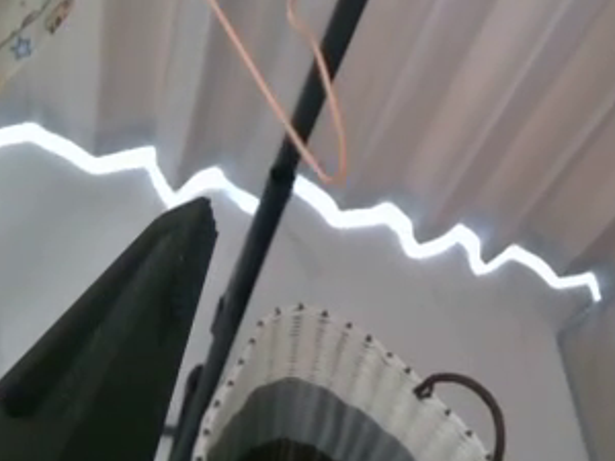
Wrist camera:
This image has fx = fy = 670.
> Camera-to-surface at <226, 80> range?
about 1.16 meters
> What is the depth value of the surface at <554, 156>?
about 1.19 meters
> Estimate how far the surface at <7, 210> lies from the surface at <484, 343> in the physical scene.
about 1.00 meters
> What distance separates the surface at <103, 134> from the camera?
about 1.34 meters
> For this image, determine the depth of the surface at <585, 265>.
about 1.44 meters
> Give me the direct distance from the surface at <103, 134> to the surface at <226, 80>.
about 0.32 meters
